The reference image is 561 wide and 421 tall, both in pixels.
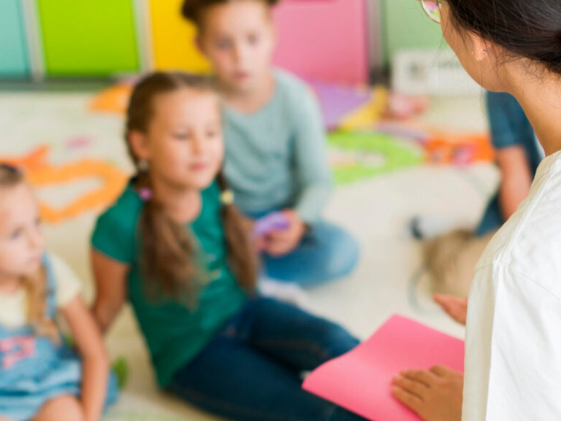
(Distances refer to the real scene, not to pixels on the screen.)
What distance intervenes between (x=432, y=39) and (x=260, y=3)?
1324 millimetres

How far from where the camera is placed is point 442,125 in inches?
98.0

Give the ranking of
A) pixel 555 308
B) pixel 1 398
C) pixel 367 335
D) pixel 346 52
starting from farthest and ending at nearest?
pixel 346 52 > pixel 367 335 > pixel 1 398 > pixel 555 308

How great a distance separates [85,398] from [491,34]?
87 centimetres

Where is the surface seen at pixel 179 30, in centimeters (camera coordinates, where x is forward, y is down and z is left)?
(290, -58, 33)

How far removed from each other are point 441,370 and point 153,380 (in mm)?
708

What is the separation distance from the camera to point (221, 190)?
1.50 meters

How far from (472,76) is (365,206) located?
126 cm

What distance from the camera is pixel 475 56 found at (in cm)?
79

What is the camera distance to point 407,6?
280 centimetres

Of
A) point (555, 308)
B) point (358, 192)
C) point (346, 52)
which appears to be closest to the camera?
point (555, 308)

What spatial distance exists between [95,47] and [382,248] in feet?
4.92

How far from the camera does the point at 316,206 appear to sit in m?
1.76

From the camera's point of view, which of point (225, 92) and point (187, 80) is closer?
point (187, 80)

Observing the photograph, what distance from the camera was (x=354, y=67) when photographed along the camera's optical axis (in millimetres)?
2784

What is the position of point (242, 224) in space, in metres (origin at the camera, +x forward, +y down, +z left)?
(1.49, 0.02, 0.06)

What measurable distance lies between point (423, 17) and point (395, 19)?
0.31 feet

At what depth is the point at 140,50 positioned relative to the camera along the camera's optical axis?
296 cm

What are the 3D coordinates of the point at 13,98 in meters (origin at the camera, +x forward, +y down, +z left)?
(2.84, -0.36, 0.85)

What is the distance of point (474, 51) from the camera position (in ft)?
2.59

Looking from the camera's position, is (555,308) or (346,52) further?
(346,52)

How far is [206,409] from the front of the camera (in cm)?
142

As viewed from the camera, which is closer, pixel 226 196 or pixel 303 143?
pixel 226 196
